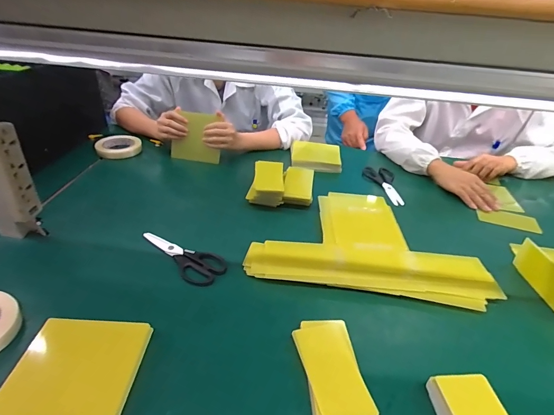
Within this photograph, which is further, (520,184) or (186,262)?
(520,184)

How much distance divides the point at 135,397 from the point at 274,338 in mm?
187

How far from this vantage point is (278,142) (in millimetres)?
1032

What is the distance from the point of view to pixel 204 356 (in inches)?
17.82

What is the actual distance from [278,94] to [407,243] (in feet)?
2.041

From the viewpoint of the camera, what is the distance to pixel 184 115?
0.908 metres

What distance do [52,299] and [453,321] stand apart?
2.093 ft

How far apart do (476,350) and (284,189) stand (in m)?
0.459

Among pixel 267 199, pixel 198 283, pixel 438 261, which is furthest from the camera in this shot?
pixel 267 199

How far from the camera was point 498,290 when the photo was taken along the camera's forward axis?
59.0cm

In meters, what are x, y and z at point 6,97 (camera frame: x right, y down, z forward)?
(-0.420, -0.170, 0.523)

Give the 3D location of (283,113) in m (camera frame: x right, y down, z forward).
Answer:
(0.019, -0.298, 1.073)

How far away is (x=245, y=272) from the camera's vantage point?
595 millimetres

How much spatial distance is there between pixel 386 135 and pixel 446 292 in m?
0.595

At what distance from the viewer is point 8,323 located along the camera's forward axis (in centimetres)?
45.3

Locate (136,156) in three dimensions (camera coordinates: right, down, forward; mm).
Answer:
(-387, -141, 926)

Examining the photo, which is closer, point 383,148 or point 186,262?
point 186,262

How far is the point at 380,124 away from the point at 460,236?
491 mm

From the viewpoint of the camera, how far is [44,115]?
705 millimetres

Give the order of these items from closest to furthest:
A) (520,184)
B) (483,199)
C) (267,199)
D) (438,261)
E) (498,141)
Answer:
(438,261)
(267,199)
(483,199)
(520,184)
(498,141)

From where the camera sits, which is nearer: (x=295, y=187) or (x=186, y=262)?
(x=186, y=262)

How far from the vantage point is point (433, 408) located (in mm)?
428

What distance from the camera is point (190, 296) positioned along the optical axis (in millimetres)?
541
